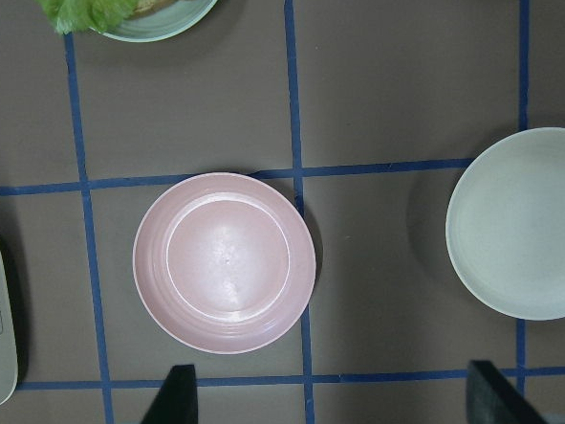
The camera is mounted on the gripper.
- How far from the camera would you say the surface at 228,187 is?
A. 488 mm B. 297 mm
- A. 488 mm
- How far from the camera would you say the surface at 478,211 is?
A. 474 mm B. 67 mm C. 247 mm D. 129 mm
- A. 474 mm
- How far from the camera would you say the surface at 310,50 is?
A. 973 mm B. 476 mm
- B. 476 mm
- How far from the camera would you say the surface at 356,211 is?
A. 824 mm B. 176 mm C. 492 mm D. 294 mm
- C. 492 mm
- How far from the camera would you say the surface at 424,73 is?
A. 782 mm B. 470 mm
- B. 470 mm
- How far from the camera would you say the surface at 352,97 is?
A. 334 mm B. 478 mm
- B. 478 mm
